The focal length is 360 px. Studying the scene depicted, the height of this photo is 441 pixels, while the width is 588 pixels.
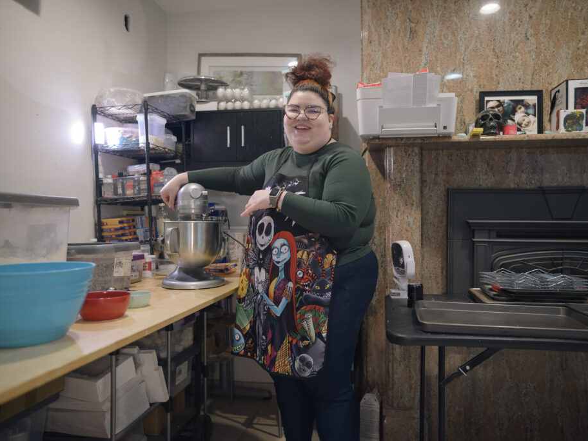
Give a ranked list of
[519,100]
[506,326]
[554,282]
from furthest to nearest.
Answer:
[519,100] > [554,282] > [506,326]

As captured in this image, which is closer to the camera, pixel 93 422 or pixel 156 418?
pixel 93 422

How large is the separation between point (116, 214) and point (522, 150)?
8.49 ft

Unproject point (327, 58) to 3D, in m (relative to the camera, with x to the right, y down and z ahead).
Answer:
(0.14, -0.69, 1.51)

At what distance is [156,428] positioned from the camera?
1.90 m

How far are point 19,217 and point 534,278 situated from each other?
206 cm

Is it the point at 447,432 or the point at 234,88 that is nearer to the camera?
the point at 447,432

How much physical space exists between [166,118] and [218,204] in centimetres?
75

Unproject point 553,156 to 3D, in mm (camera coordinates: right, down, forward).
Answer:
(1391, -343, 1850)

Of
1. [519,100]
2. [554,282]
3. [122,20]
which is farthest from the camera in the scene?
[122,20]

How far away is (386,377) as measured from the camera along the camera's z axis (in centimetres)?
187

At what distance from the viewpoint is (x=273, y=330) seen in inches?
51.9

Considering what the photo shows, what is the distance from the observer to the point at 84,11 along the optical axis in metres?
2.25

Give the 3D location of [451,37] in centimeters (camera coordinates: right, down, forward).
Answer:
(87, -101, 193)

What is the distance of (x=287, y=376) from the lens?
4.15ft

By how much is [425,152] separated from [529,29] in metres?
0.84

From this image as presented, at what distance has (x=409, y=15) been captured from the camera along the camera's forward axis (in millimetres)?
1945

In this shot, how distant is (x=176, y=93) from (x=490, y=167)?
2.07 m

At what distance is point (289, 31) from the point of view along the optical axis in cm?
295

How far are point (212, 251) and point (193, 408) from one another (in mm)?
1125

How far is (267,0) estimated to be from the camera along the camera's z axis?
9.60 feet

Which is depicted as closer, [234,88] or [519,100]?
[519,100]

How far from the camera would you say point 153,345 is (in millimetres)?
1710
